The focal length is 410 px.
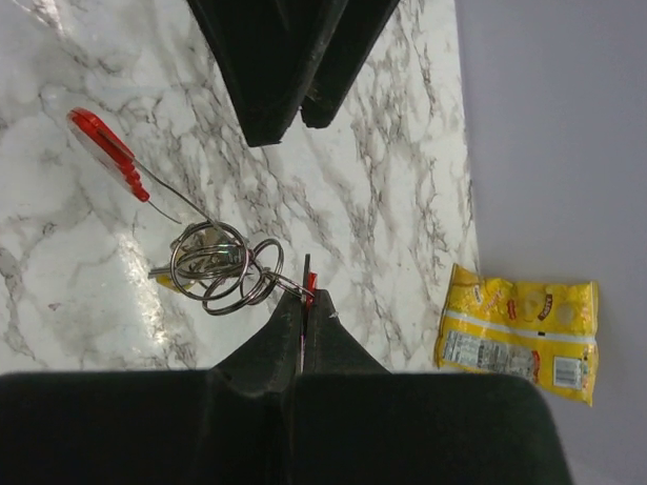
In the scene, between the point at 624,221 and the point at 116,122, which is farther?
the point at 624,221

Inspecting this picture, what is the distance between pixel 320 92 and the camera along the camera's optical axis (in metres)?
0.173

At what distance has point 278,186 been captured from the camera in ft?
1.577

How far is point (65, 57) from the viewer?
353 mm

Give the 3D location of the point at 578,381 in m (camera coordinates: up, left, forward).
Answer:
(-0.192, -0.352, 0.563)

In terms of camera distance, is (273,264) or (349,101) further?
(349,101)

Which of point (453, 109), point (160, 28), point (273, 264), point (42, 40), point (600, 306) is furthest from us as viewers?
point (453, 109)

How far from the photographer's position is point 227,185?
44.6 centimetres

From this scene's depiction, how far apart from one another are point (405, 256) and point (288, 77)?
506 mm

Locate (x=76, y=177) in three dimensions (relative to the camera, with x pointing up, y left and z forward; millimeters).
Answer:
(58, 220, 366)

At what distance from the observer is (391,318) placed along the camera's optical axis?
1.983ft

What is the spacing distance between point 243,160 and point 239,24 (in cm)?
33.9

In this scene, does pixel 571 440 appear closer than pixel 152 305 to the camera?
No

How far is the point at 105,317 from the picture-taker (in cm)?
39.0

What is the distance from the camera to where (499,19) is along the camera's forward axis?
58.3cm

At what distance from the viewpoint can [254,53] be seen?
0.405 feet

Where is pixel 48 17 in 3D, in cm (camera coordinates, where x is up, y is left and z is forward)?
(18.9, 23.0, 34.4)

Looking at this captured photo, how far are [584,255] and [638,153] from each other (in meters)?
0.151

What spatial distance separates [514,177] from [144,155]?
0.518 metres

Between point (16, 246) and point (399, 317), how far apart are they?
18.50 inches

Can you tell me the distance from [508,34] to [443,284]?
378mm

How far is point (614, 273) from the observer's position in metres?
0.547

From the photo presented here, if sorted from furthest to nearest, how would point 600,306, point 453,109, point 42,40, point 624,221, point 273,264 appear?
point 453,109
point 600,306
point 624,221
point 273,264
point 42,40
